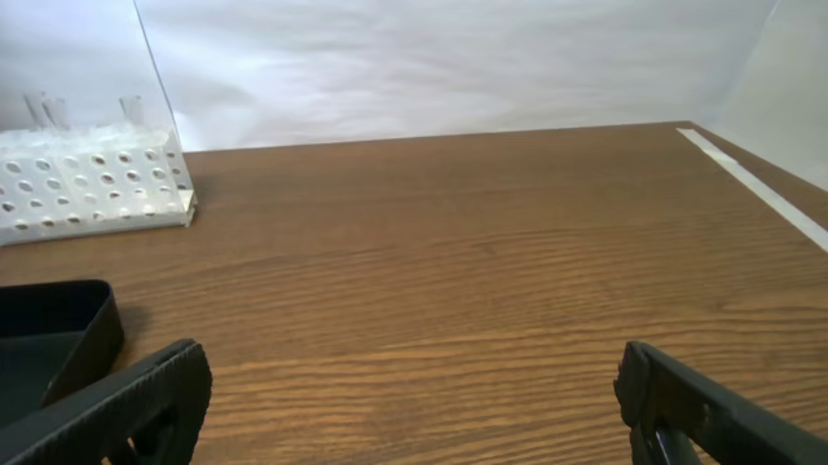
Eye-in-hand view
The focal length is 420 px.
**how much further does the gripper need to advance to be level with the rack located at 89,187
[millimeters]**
264 mm

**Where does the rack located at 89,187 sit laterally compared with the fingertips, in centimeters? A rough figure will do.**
left by 32 cm

